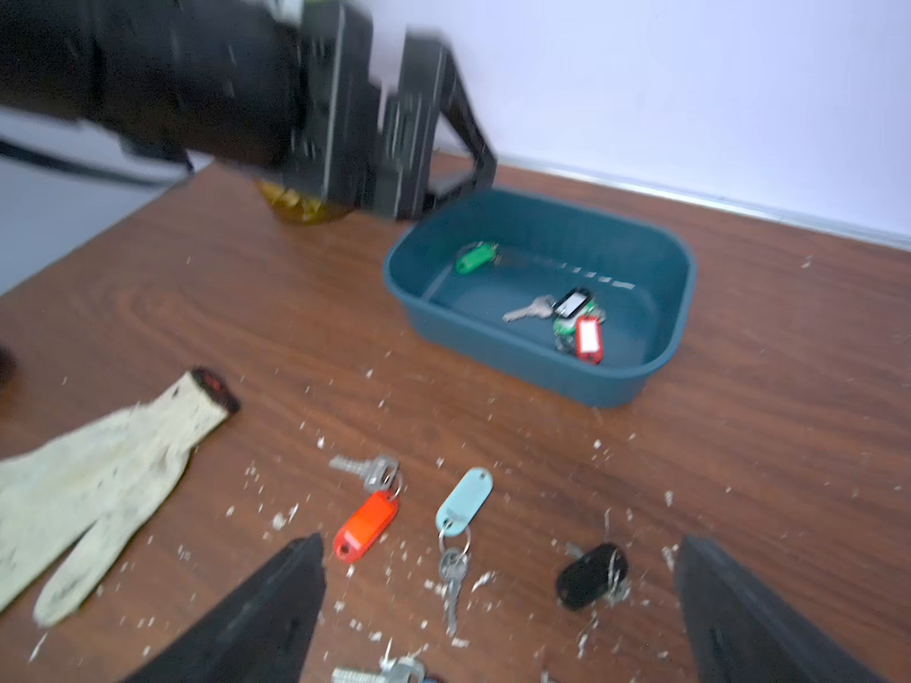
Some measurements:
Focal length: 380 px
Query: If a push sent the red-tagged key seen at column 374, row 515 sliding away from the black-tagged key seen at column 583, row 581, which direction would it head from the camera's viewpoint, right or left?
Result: left
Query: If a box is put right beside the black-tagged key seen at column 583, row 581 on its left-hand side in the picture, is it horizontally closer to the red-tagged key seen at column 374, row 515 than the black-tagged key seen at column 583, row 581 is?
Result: yes
